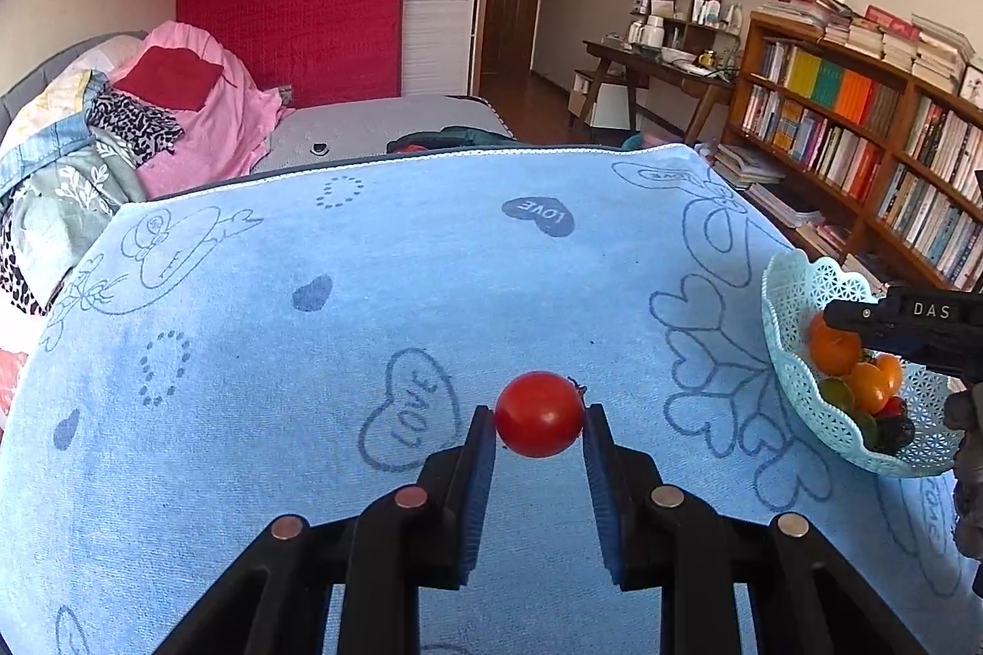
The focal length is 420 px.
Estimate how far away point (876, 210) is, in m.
1.046
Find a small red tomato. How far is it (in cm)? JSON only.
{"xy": [537, 409], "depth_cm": 11.6}
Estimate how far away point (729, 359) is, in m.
0.281
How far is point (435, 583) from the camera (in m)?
0.061
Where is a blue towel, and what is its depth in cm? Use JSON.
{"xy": [224, 370], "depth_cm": 21.3}
